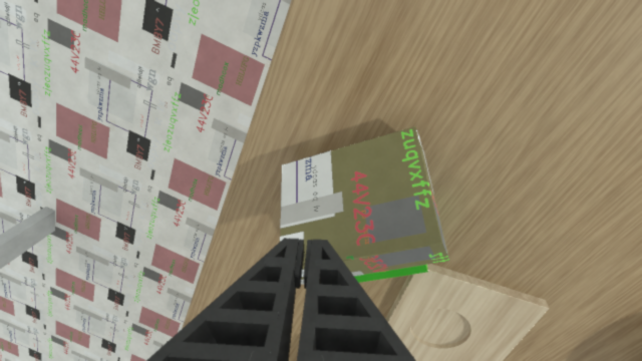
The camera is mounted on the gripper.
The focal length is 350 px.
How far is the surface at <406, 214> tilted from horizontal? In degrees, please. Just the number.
58

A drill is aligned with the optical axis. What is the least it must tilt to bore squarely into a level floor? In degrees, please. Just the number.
31

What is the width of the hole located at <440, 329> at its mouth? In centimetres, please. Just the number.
4.9

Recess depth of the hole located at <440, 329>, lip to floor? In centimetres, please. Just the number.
0.4

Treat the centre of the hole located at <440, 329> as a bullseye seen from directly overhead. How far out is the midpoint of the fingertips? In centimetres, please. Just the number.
19.3

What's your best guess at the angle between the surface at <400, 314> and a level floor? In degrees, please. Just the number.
0

